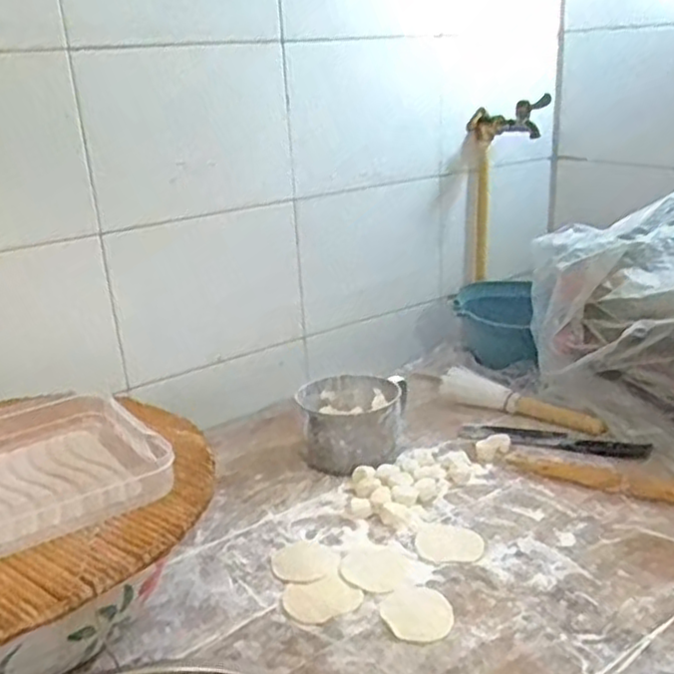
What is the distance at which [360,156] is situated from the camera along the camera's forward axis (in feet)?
4.186

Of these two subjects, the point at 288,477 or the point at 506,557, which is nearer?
the point at 506,557

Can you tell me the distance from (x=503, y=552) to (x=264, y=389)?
552 mm

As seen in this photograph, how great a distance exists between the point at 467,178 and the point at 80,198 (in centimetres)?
72.2

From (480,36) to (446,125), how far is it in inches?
9.51

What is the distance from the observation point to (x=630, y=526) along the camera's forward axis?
0.813 m

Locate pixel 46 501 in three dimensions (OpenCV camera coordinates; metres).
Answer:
(-0.255, 0.144, 0.634)

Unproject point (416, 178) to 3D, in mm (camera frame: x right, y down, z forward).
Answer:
(146, -292, 1334)

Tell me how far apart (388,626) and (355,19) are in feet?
3.595

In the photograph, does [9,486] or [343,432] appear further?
[343,432]

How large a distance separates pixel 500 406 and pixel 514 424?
34 mm

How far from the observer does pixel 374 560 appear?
2.552ft

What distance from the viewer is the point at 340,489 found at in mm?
905

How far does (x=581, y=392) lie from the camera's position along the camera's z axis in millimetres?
1040

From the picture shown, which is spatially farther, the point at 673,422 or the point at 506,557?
the point at 673,422

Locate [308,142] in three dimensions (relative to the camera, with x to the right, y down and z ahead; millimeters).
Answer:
(-48, -330, 1225)

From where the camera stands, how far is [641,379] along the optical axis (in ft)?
3.009

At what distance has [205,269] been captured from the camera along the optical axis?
47.17 inches

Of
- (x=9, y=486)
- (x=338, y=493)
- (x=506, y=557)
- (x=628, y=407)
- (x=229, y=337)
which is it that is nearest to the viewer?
(x=9, y=486)

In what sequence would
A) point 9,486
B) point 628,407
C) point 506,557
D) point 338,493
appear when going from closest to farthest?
1. point 9,486
2. point 506,557
3. point 338,493
4. point 628,407

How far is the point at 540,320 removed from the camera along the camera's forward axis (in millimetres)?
1037

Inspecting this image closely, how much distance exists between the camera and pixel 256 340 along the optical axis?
126.3 centimetres

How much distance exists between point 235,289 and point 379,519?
0.532m
